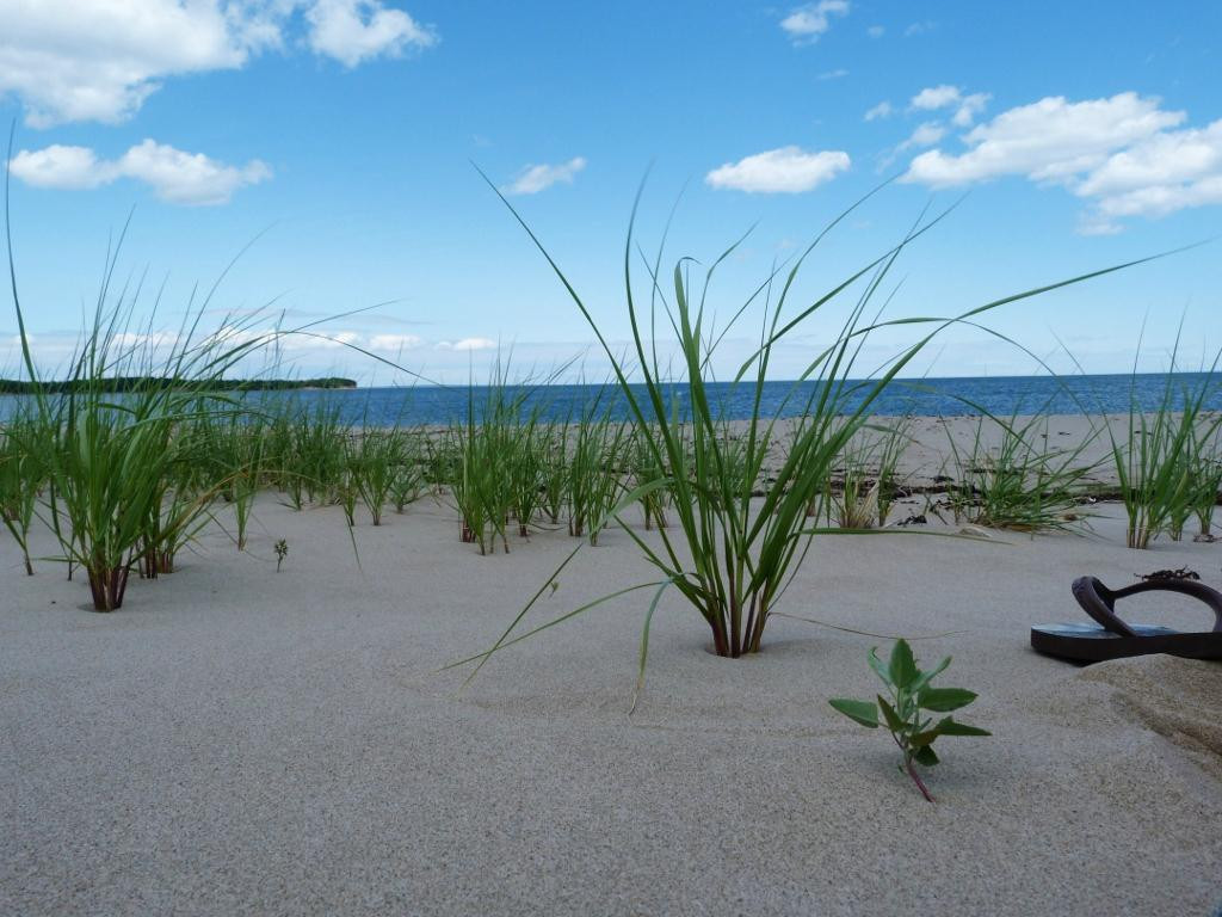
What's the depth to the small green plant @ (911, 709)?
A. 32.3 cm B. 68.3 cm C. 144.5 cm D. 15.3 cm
B.
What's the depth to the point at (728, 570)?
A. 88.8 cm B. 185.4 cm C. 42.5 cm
A.
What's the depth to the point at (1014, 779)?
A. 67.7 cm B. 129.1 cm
A.
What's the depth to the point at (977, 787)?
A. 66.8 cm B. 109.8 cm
A.
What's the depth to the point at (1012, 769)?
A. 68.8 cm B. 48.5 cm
A.
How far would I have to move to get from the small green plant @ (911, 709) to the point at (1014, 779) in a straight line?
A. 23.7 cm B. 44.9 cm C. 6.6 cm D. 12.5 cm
C.
